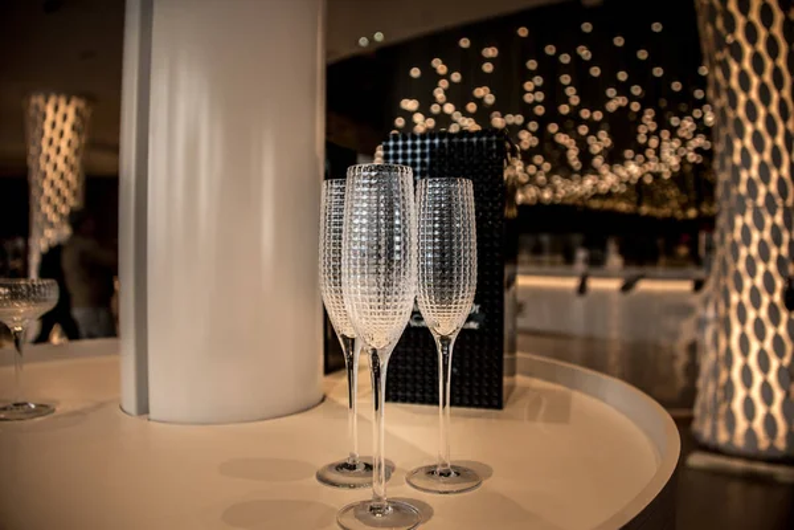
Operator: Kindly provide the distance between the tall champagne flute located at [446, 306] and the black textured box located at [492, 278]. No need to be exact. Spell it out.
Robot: twenty-three centimetres
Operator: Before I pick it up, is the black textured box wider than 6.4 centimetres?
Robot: yes
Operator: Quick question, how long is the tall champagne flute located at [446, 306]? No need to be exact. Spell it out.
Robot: twenty-four centimetres
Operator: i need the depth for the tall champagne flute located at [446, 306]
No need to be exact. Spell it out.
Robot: seventy-five centimetres
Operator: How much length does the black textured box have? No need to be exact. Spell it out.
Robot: twenty-seven centimetres
